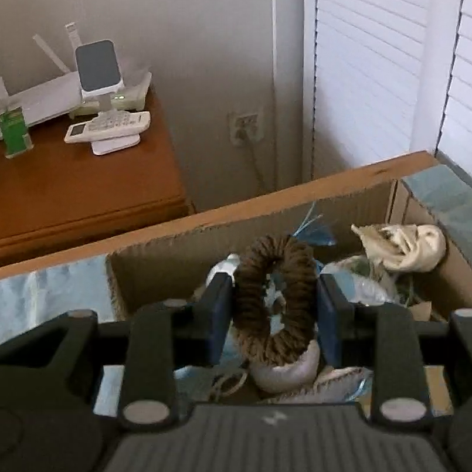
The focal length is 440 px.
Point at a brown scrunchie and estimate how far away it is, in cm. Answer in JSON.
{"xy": [281, 348], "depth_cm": 12.6}
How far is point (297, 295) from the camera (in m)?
0.13
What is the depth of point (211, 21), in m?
0.84
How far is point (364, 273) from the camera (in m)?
0.31
